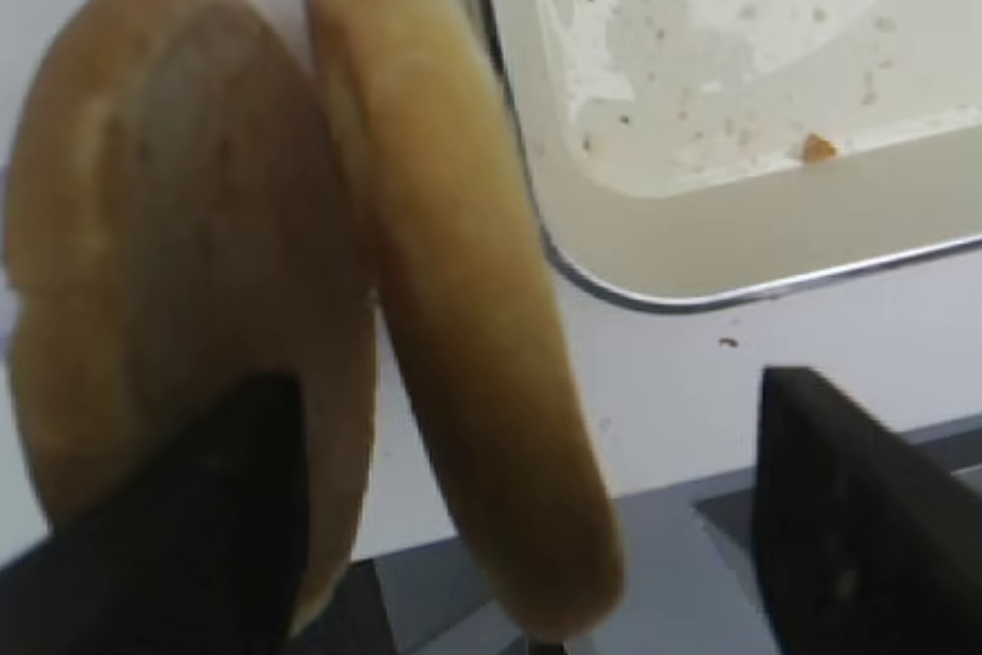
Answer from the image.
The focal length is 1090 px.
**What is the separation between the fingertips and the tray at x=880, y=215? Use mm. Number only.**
97

